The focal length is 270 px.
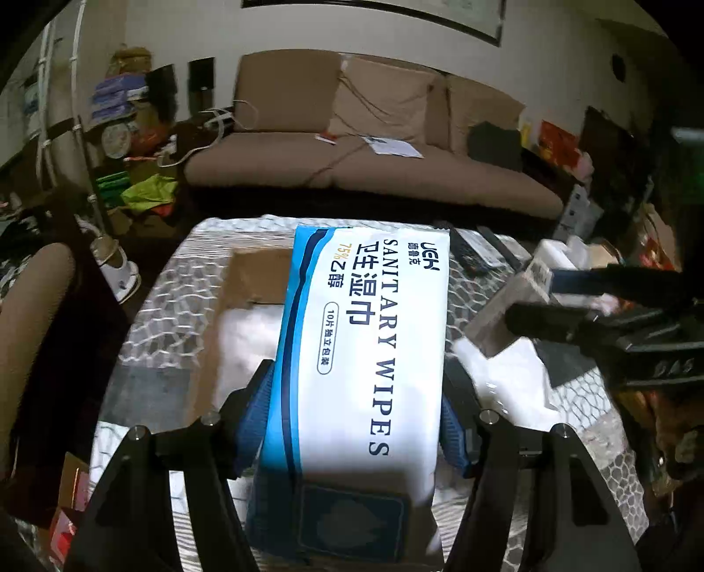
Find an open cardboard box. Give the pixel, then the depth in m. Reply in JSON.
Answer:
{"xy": [255, 276], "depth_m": 0.327}

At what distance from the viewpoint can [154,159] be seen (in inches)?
34.14

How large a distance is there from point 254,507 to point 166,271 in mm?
469

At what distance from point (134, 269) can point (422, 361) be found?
1.312 meters

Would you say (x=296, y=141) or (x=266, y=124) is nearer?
(x=296, y=141)

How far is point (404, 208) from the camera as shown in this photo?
3.386ft

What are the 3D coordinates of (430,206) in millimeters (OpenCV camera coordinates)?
(323, -361, 1028)

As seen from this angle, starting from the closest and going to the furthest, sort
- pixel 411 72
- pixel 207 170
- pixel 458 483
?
1. pixel 458 483
2. pixel 207 170
3. pixel 411 72

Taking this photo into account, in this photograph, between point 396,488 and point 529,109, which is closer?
point 396,488

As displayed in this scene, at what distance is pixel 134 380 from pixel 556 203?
5.608 feet

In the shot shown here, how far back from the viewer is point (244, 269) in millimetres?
316

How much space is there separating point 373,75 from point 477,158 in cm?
72.7

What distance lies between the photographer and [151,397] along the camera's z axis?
10.19 inches

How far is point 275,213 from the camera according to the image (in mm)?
1032

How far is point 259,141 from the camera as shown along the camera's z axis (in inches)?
41.54

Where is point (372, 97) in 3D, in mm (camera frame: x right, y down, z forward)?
(110, -1000, 1108)

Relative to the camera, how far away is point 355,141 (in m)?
1.099

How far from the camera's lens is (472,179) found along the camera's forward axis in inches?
39.47
